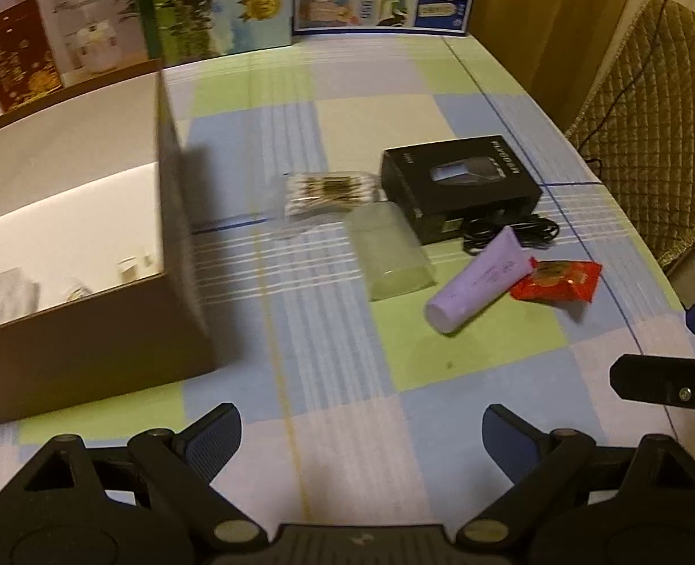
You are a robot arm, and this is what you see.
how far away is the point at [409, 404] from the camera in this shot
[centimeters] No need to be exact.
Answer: 27cm
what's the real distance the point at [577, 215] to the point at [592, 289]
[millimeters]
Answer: 128mm
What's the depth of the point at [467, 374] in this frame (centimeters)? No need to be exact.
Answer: 29cm
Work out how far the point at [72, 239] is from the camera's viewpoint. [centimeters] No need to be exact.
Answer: 34cm
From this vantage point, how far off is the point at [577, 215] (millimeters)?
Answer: 386mm
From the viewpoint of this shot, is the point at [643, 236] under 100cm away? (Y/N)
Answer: Y
